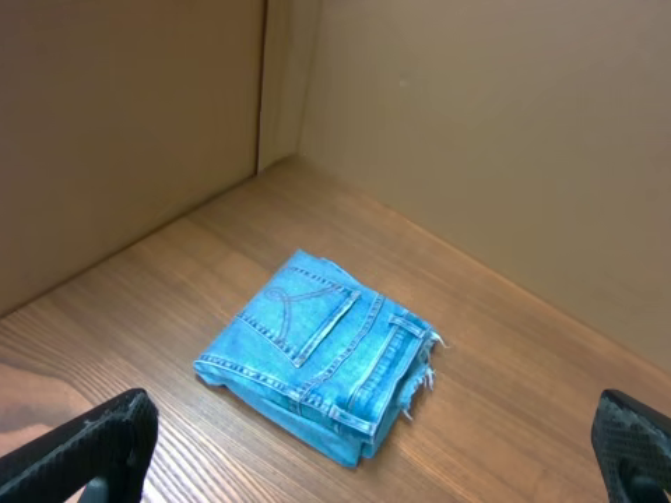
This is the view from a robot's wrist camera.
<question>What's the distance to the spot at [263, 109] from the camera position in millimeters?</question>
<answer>766 millimeters</answer>
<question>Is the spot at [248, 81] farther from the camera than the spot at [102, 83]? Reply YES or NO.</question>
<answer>YES</answer>
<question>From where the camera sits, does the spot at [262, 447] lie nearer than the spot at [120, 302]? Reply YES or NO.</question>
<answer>YES</answer>
